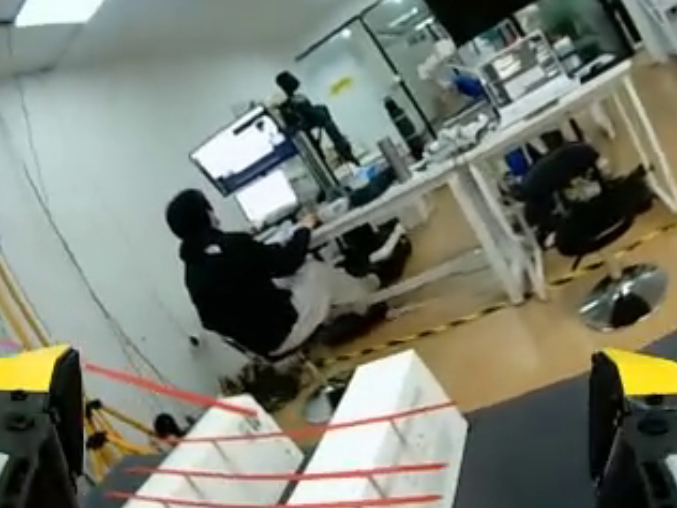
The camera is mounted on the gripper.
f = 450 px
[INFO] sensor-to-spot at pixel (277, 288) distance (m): 2.0
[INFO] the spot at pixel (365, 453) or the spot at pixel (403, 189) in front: spot at pixel (365, 453)
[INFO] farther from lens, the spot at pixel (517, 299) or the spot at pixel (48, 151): spot at pixel (48, 151)
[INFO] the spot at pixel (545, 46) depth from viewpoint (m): 1.7
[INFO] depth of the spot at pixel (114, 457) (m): 1.7
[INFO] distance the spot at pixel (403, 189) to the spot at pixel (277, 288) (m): 0.7
